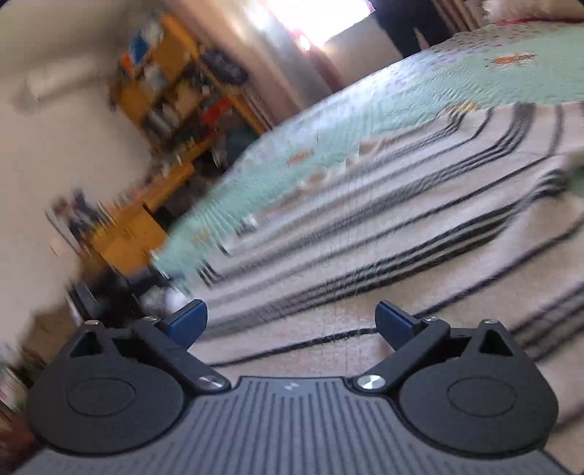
Question: Quick one: depth of the spot at 326,201?
Answer: Depth: 33 cm.

Question: What depth would a depth sensor at the camera report for the spot at 349,70?
Answer: I'd say 188 cm.

Question: How far does the camera sit from the spot at 383,122?
Answer: Around 48 cm.

Question: Tell me the distance between the camera and the spot at 152,229.
Answer: Around 148 cm.

